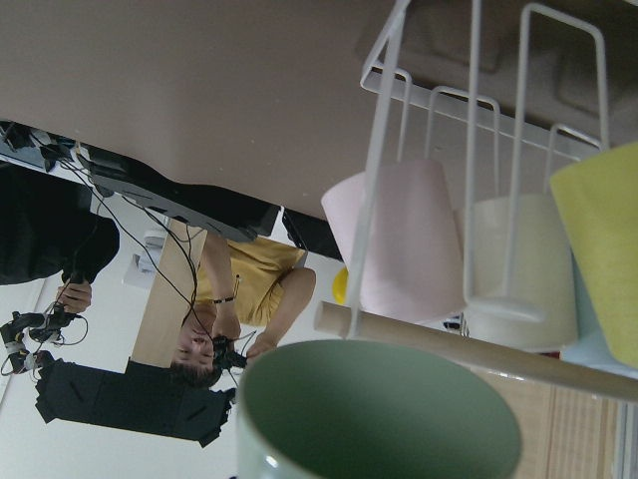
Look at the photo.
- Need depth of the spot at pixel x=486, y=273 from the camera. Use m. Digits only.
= 0.244
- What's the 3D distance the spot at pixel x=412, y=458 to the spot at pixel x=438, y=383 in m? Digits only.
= 0.027
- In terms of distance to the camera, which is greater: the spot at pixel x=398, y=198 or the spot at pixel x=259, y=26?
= spot at pixel x=259, y=26
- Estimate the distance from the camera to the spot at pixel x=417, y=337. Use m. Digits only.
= 0.212
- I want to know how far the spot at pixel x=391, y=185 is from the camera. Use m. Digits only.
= 0.258
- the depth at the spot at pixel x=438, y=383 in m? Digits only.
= 0.154
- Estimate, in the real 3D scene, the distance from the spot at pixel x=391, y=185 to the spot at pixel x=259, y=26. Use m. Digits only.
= 0.170
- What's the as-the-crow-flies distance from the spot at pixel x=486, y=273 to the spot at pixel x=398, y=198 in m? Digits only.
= 0.062
